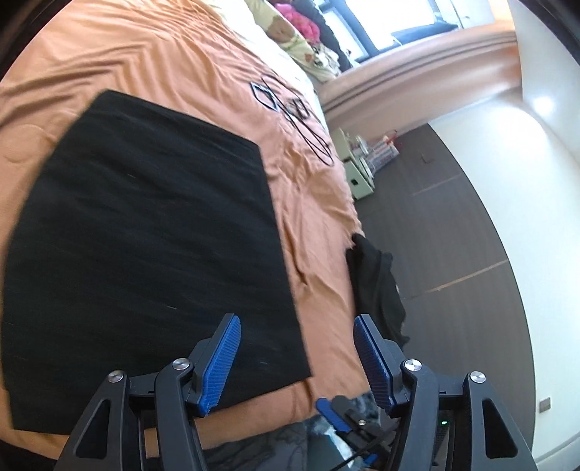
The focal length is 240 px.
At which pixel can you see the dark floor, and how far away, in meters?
(446, 227), 1.266 meters

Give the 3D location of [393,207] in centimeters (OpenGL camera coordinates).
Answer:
(72.5, 20.9, -154.6)

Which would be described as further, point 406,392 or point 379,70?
point 379,70

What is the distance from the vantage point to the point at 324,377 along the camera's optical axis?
0.313 metres

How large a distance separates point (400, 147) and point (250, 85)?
1.554m

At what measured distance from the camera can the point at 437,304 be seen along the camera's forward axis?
1.149 metres

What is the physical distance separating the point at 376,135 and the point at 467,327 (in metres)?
1.476

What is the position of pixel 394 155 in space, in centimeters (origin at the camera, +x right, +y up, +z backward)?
(80.6, 64.2, -164.9)

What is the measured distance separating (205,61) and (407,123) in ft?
5.438

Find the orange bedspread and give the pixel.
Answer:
(169,54)

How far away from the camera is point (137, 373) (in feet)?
0.379

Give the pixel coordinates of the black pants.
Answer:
[146, 258]

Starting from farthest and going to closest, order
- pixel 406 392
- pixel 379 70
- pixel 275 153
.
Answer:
pixel 379 70 > pixel 275 153 > pixel 406 392

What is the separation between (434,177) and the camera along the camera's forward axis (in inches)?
55.79

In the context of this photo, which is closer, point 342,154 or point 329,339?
point 329,339

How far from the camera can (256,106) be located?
18.59 inches

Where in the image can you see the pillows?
(293, 40)

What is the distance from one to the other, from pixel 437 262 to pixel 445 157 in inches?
31.62

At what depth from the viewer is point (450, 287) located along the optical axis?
44.63 inches

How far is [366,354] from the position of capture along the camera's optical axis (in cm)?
8.9

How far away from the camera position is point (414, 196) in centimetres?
147.0
